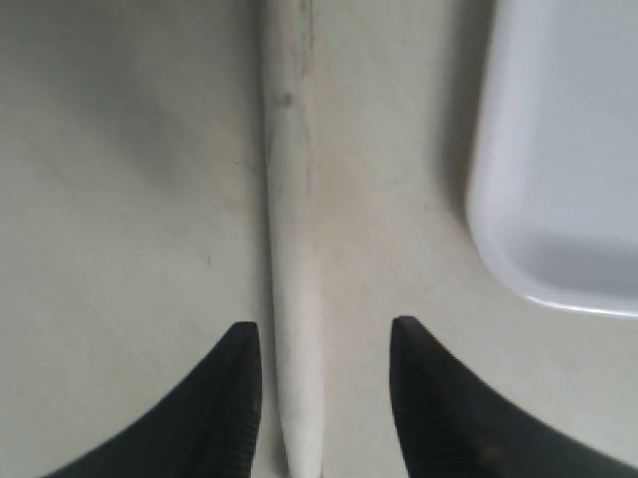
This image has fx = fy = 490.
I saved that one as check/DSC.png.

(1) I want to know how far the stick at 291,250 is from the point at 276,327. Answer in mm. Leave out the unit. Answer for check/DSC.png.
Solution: 25
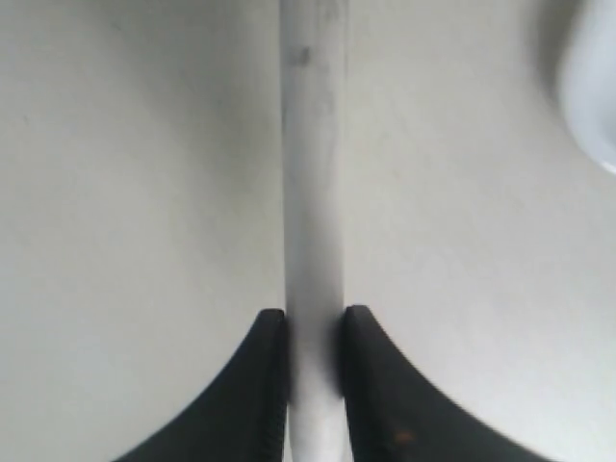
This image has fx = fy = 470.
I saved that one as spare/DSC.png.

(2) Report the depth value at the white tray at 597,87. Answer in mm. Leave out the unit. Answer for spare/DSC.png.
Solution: 133
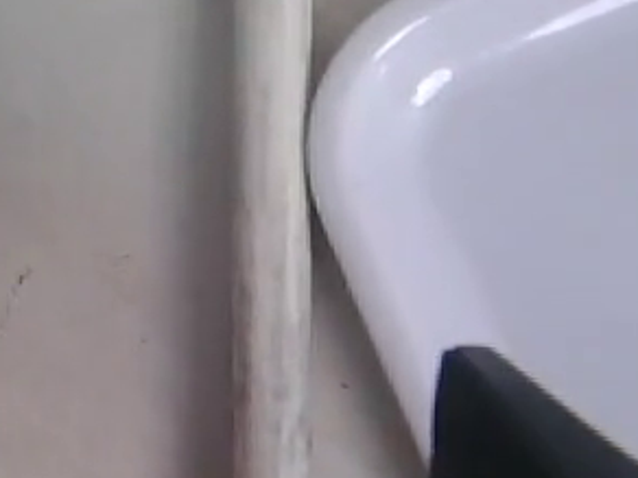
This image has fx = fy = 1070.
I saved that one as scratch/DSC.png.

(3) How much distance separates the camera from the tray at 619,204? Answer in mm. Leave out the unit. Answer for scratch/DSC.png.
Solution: 188
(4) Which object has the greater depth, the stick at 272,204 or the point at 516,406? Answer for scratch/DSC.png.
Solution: stick at 272,204
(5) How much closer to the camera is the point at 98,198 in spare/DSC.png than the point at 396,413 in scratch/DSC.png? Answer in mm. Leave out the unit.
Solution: 27
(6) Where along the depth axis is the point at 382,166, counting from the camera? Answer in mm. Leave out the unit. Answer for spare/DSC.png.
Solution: 149
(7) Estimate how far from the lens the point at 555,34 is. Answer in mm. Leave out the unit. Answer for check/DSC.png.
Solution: 141
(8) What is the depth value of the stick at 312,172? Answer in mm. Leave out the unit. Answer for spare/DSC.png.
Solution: 100
